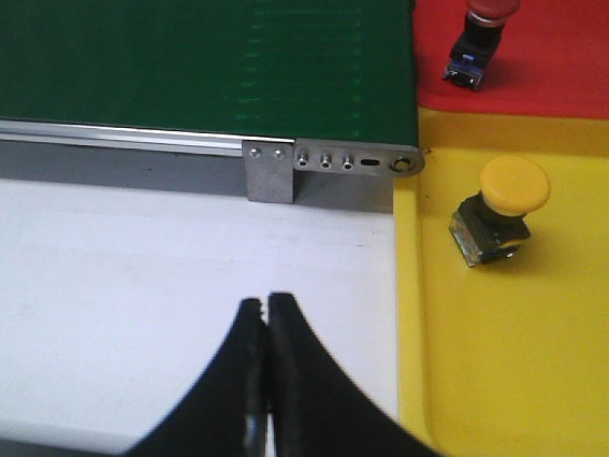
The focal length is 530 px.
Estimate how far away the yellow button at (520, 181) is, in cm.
30.2
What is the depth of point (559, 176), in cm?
38.7
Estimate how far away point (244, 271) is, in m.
0.359
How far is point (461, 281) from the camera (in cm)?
34.6
